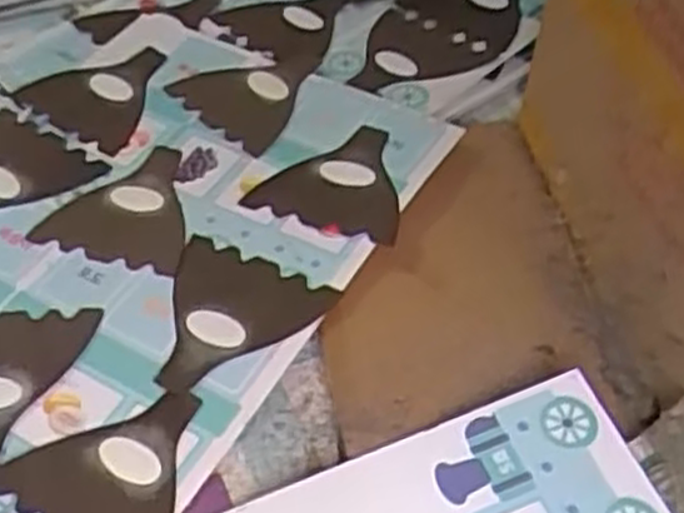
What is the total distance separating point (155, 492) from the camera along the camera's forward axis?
65.3 cm

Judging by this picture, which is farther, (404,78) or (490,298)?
(404,78)

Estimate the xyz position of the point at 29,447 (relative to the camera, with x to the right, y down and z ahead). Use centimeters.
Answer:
(-23.1, 14.1, 69.2)

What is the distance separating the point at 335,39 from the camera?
98.8cm

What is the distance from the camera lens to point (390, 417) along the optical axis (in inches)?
27.21

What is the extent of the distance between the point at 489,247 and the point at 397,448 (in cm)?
21.7

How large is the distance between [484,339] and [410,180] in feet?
0.558

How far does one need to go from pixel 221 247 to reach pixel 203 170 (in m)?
0.105

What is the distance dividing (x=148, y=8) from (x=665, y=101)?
2.028ft

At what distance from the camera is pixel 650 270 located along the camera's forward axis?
69.4 cm

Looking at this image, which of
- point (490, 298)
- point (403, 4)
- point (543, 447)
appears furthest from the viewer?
point (403, 4)

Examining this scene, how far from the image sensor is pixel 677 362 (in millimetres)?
660

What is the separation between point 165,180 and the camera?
86.7cm

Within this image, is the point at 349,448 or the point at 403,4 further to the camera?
the point at 403,4

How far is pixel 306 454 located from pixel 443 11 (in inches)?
21.27

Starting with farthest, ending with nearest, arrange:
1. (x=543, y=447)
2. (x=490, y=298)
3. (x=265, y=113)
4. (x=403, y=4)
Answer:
(x=403, y=4)
(x=265, y=113)
(x=490, y=298)
(x=543, y=447)

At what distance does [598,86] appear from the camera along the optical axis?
76.5 centimetres

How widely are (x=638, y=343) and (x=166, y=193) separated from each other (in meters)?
0.425

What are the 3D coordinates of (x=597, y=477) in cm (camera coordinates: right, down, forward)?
(17.4, 15.0, 64.7)

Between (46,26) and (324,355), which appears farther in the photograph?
(46,26)

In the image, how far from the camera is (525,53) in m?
0.953

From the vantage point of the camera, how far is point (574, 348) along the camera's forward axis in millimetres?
735

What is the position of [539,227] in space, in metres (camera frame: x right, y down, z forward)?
(0.170, -0.025, 0.817)
